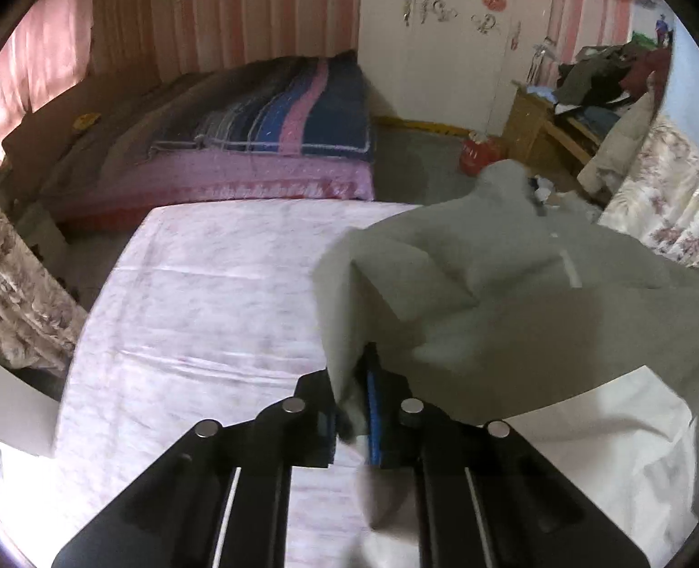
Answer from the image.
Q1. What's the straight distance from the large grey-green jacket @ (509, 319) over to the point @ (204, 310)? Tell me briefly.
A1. About 23.0 centimeters.

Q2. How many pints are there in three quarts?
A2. Six pints

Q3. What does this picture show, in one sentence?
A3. A black two-fingered gripper is at a grey-green garment lying on a white surface, in a room with a striped blanket, pale cabinet doors and a pile of clothes in the background.

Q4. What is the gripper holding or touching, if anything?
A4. A grey-green garment

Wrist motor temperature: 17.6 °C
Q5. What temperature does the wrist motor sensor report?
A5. The wrist motor temperature is 17.6 °C.

